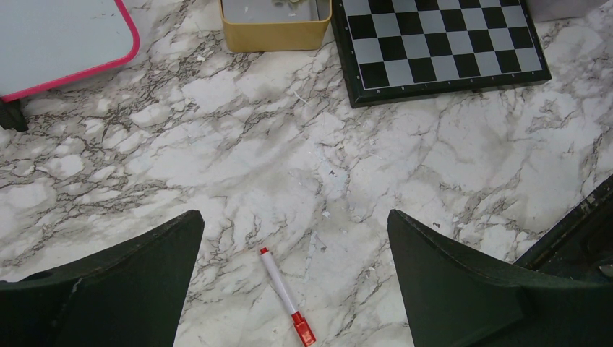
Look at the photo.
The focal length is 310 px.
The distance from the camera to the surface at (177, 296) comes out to 12.0 cm.
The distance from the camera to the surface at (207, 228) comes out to 31.8 cm.
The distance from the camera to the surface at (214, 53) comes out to 35.2 cm.
